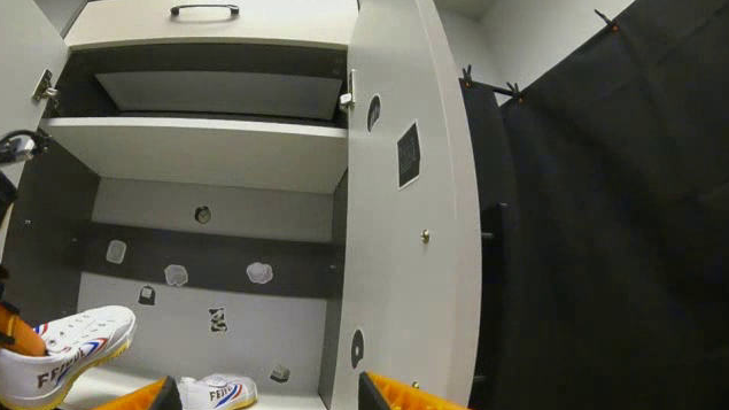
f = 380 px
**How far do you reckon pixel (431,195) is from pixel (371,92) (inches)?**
8.2 inches

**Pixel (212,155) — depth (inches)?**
Approximately 21.8 inches.

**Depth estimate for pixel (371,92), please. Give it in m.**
It's roughly 0.371 meters from the lens.

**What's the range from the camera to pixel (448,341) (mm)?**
Estimated at 158 millimeters.

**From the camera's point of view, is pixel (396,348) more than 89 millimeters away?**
Yes

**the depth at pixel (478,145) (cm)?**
That's 110.3 centimeters.

